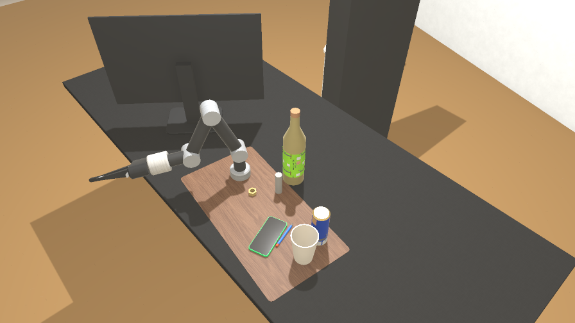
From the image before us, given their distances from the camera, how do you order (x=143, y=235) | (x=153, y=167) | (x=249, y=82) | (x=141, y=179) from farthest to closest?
(x=141, y=179) > (x=143, y=235) > (x=249, y=82) > (x=153, y=167)

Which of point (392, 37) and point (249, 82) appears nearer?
point (249, 82)

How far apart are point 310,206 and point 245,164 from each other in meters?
0.27

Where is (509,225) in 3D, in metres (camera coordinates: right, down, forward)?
(0.723, 0.207, 1.343)

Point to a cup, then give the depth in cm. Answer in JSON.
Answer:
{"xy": [304, 239], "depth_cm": 123.9}

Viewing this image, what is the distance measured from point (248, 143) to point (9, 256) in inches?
62.67

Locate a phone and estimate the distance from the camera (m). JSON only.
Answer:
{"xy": [267, 236], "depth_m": 1.290}

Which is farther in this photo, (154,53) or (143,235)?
(143,235)

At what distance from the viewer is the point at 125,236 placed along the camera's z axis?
232.8 cm

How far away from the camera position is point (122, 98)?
1.60 m

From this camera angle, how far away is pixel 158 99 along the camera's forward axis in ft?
5.29

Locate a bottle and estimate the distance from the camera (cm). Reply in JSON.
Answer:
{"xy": [294, 150], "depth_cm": 133.8}

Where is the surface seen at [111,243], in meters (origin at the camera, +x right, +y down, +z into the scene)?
(-0.978, 0.458, 2.294)

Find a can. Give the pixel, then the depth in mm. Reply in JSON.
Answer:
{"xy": [321, 223], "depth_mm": 1193}

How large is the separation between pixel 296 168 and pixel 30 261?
1.70 m

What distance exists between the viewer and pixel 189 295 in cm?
208.0

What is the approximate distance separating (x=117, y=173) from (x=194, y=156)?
243mm

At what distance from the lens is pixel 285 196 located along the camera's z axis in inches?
55.87

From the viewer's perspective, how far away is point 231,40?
1.46 m

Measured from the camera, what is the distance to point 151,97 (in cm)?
160.3

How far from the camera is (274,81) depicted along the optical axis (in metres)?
1.91
